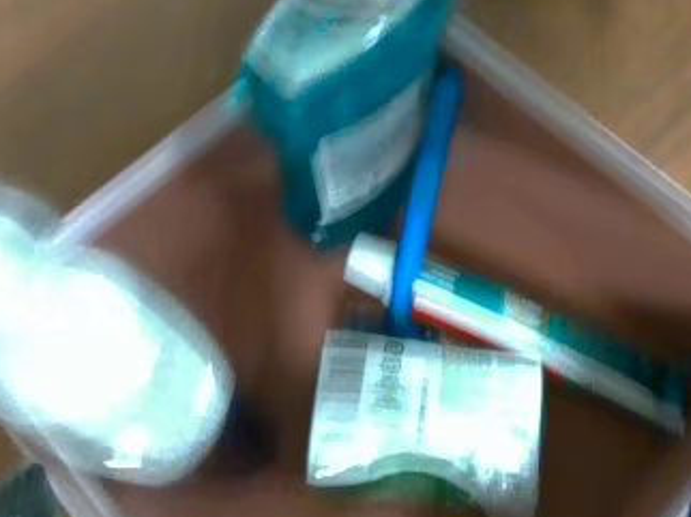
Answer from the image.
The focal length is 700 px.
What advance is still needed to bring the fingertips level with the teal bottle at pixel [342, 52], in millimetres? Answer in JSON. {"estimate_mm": 120}
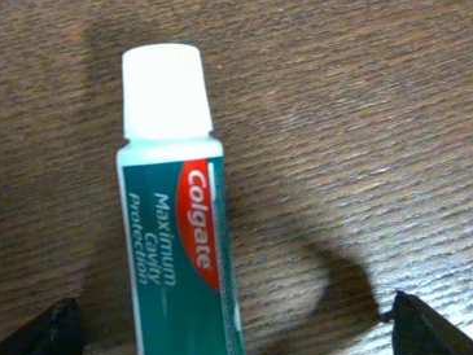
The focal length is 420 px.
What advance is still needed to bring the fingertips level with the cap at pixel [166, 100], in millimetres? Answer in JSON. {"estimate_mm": 8}
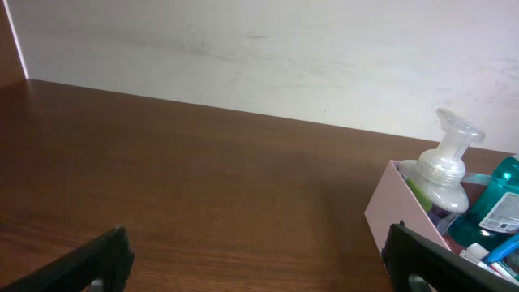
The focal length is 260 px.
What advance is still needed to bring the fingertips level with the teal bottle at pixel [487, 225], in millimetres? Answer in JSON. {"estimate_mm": 175}
